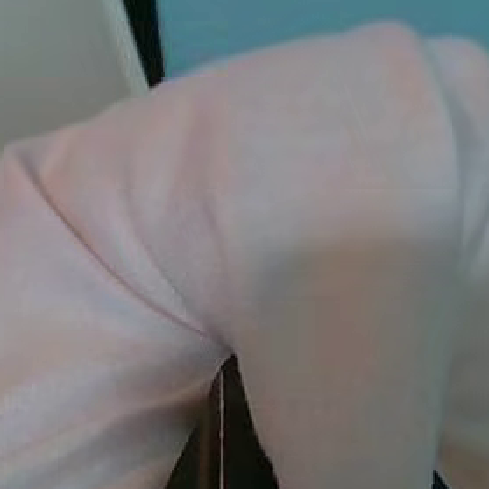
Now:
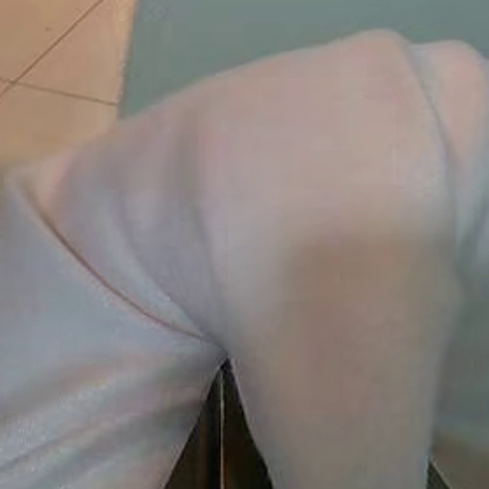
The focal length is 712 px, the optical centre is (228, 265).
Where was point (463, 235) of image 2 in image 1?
moved
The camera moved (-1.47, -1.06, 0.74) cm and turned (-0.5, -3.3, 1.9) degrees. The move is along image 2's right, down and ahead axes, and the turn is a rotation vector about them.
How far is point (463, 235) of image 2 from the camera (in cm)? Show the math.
In image 1: it moved, so can't triangulate
Estimated depth ≈ 9.8 cm
